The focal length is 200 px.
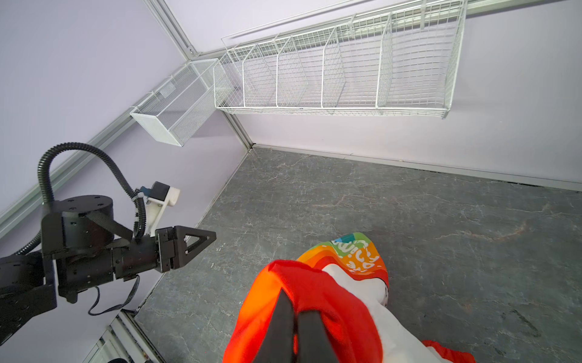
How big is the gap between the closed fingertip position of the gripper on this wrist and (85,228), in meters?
0.326

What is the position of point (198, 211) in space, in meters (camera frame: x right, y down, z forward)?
(-0.374, 0.134, 0.802)

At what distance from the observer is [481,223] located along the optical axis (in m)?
0.469

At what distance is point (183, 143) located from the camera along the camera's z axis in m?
0.584

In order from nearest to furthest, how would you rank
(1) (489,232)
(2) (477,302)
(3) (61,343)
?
(2) (477,302) → (1) (489,232) → (3) (61,343)

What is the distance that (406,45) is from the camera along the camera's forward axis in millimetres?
421

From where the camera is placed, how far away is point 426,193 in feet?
1.807

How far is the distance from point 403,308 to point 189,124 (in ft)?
2.245

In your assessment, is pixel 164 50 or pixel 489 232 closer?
pixel 489 232

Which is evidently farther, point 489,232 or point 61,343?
point 61,343

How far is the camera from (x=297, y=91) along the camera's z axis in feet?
2.080

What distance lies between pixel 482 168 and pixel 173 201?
2.453 feet

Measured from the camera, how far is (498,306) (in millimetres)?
381

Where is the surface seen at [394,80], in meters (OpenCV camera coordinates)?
(0.239, -0.212, 0.486)

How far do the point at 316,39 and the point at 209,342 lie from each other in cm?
75.0

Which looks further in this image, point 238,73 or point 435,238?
point 238,73

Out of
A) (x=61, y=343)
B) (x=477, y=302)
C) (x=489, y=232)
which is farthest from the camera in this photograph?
(x=61, y=343)

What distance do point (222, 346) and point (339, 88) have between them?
69.2cm

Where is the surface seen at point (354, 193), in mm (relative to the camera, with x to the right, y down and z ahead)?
(186, 51, 625)

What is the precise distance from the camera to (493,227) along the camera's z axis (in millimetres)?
456

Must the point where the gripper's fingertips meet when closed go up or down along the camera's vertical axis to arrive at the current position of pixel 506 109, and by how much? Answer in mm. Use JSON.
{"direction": "up", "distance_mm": 180}

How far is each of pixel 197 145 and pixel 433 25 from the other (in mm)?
772

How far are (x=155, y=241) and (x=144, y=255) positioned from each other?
2.5 centimetres

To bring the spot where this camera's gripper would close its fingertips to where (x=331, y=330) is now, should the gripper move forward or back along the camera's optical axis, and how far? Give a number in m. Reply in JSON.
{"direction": "back", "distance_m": 0.022}

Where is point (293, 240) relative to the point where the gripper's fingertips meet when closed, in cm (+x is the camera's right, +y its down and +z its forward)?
(0.0, 13.0, 50.8)

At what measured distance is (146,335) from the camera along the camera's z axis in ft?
1.917

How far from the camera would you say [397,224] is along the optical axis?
0.528 meters
